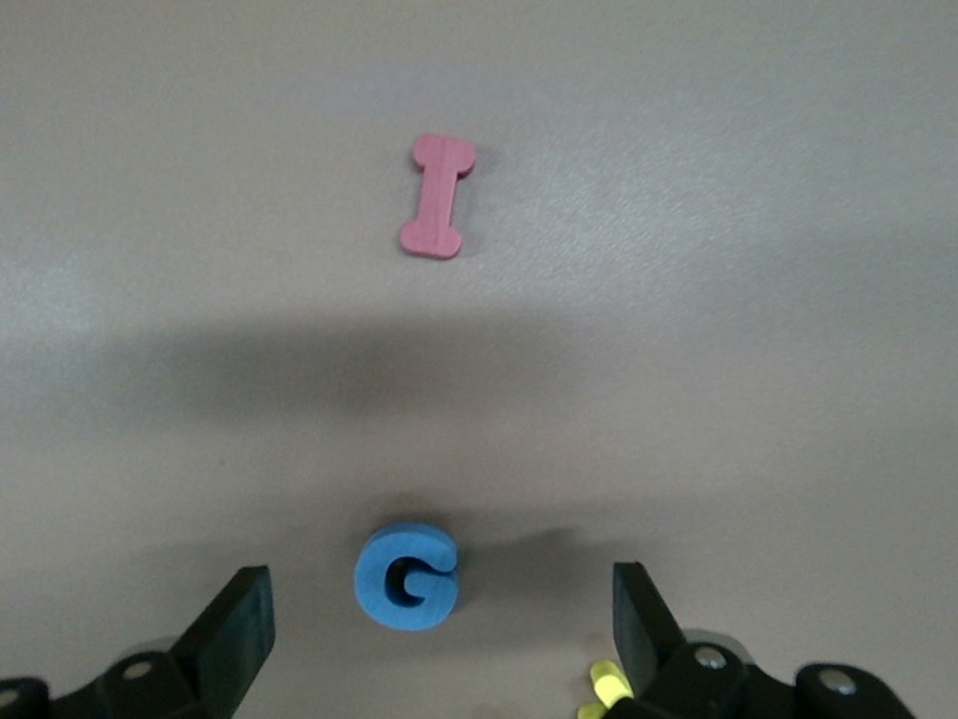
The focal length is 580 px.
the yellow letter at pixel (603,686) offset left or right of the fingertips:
Right by 5 cm.
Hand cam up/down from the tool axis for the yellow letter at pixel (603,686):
Down.
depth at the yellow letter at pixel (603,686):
17 cm.
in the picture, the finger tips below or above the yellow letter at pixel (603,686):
Above.
